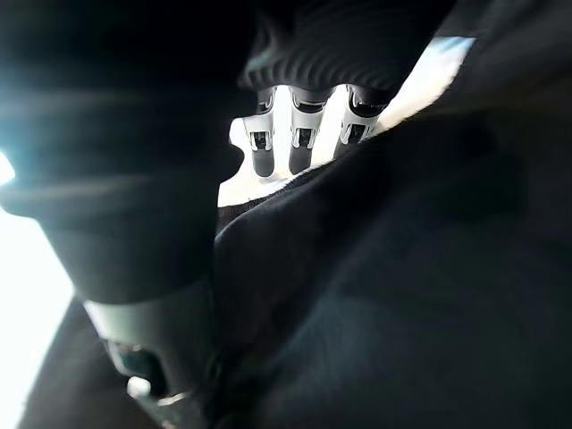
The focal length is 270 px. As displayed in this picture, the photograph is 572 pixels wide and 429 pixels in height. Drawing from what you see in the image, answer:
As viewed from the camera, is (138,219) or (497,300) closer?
(138,219)

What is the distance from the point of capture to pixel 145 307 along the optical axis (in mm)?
61

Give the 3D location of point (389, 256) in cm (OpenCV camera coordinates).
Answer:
(3.8, 1.1, 9.3)

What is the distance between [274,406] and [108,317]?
0.049 meters

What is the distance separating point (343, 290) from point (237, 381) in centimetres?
4.3

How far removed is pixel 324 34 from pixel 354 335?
0.080m

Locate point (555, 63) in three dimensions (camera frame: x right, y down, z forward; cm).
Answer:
(12.3, -7.2, 11.6)

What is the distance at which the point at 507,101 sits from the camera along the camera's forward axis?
0.393ft

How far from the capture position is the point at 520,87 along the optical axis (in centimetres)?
12.2

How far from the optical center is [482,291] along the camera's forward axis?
0.265ft

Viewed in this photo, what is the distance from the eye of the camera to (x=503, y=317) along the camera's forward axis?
0.075 metres

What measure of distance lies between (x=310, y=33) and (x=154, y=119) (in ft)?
0.139

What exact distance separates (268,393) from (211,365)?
1.8 cm

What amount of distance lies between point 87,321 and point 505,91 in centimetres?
20.4

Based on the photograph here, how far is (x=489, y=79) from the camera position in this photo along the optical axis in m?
0.132

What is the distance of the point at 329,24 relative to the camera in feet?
0.199

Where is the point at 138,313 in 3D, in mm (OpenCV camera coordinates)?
(-32, 20, 61)

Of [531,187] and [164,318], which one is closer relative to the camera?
[164,318]

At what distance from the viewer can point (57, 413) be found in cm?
8.3

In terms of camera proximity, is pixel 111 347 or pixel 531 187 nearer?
pixel 111 347

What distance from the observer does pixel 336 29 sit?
62 mm
